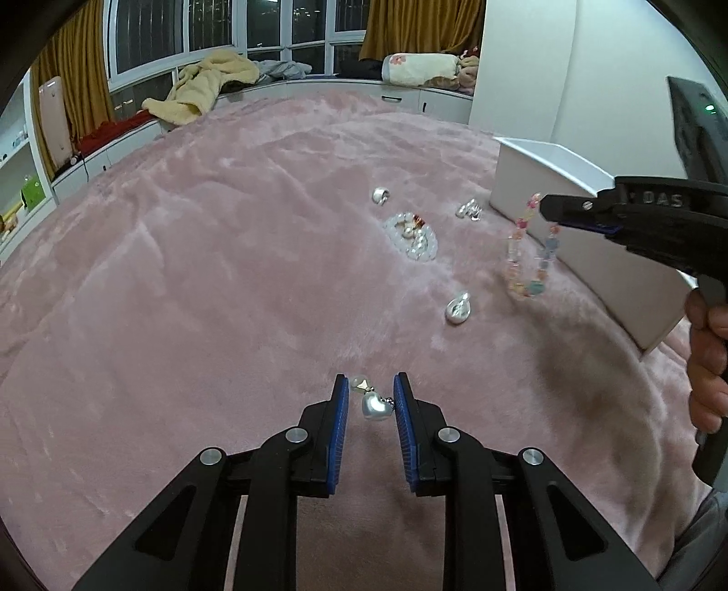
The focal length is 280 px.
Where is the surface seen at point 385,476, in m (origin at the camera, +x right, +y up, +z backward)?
(0.011, -0.095, -0.144)

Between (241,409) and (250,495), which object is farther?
(241,409)

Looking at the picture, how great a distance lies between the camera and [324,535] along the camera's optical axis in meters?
0.120

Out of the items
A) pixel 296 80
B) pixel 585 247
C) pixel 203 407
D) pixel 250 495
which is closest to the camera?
pixel 250 495

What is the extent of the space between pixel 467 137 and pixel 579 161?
0.997ft

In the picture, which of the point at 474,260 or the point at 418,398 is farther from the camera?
the point at 474,260

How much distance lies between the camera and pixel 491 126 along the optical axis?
3.129 ft

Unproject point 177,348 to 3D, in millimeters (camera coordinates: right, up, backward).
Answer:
(-144, -27, -177)

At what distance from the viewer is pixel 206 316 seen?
0.644 ft

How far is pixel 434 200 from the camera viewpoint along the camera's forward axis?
32.1cm

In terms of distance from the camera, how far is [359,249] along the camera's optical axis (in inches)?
9.95

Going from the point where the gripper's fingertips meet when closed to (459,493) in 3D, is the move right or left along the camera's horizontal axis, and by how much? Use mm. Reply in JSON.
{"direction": "right", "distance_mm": 21}

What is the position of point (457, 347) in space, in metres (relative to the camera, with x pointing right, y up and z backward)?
(0.065, -0.025, -0.195)

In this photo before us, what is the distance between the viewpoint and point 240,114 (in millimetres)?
674

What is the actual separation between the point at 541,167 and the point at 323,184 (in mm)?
260

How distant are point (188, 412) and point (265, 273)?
12.9 centimetres

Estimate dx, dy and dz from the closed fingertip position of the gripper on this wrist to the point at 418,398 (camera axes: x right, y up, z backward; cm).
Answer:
(3.4, -2.0, -4.1)

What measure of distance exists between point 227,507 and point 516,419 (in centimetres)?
17.3

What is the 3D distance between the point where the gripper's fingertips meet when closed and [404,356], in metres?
0.065

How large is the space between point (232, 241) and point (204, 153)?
0.264 metres

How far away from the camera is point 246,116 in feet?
1.473

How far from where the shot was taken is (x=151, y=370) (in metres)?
0.162

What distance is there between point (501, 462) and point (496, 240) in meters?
0.269

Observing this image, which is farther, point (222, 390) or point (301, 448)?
point (222, 390)

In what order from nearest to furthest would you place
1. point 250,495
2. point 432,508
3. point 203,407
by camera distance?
point 250,495, point 432,508, point 203,407

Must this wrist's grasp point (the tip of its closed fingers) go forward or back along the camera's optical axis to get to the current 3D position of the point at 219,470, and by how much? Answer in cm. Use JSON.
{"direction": "back", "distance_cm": 7.6}

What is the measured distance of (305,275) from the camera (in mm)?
228
